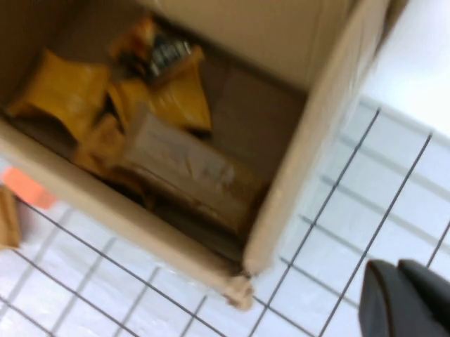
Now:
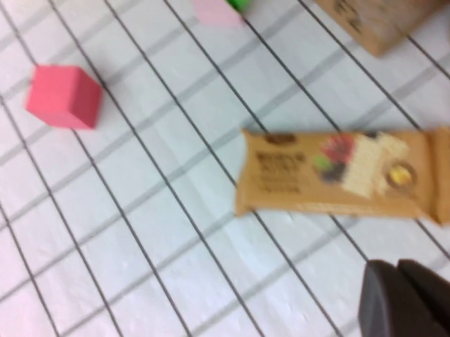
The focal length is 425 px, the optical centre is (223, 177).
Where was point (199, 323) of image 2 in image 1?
out of view
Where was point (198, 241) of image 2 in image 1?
out of view
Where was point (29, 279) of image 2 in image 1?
out of view
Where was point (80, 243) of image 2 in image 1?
out of view
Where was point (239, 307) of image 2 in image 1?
out of view
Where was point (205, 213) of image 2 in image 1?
out of view
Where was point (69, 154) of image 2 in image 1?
out of view
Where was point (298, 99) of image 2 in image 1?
out of view
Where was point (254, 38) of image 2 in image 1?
out of view
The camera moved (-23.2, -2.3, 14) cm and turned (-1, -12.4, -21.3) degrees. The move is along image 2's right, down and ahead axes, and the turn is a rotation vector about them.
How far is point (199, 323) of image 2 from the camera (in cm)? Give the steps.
Same point in image 1: out of view, so can't triangulate
Depth ≈ 28.2 cm
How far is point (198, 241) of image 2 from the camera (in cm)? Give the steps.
Same point in image 1: out of view, so can't triangulate
Depth ≈ 29.5 cm
